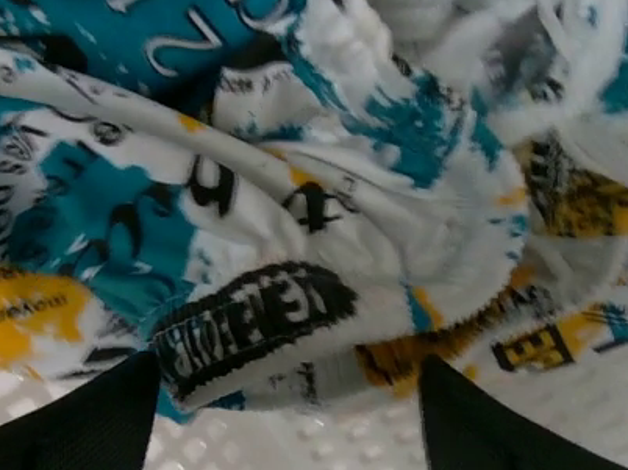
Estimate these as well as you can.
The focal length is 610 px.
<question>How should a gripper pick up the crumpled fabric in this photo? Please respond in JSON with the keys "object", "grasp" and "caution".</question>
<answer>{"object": "crumpled printed fabric", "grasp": "pinch a raised fold between the fingers and lift slowly", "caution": "avoid snagging or pulling loose threads"}</answer>
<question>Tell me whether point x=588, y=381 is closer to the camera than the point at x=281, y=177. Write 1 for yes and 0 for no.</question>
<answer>0</answer>
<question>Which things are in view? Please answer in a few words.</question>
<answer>Crumpled printed fabric, a pale textured surface, dark gripper fingers</answer>
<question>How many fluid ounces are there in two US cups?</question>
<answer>There are 16 US fluid ounces in two US cups.</answer>
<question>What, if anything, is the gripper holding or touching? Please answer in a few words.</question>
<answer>Nothing clearly held; fingers near the fabric</answer>
